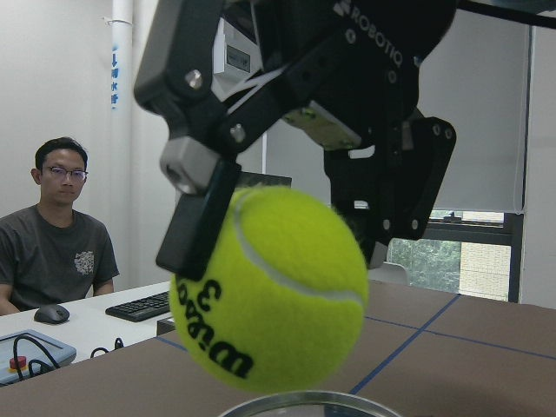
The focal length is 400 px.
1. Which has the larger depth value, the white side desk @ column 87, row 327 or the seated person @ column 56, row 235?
The seated person
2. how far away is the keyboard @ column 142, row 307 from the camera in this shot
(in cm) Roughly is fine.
126 centimeters
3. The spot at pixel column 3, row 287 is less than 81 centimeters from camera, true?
No
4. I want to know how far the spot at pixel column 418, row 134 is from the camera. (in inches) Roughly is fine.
7 inches
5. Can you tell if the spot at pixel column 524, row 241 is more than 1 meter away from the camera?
Yes
